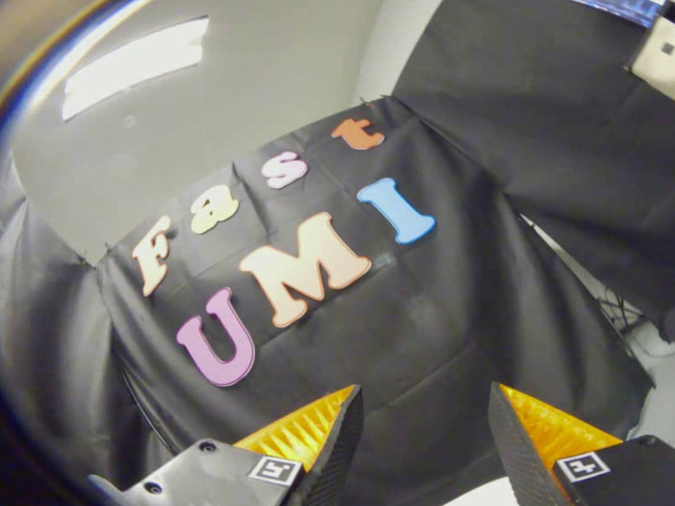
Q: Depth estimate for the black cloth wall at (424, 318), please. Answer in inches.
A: Depth: 29.9 in.
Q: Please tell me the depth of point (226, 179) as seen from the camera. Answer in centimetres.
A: About 121.3 cm.
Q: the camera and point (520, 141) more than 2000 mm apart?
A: no
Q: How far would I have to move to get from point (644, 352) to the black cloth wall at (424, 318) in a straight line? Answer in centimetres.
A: They're about 91.0 cm apart.
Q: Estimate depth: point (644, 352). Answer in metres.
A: 0.594 m.
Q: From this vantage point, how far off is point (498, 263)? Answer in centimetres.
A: I'd estimate 80.7 cm.
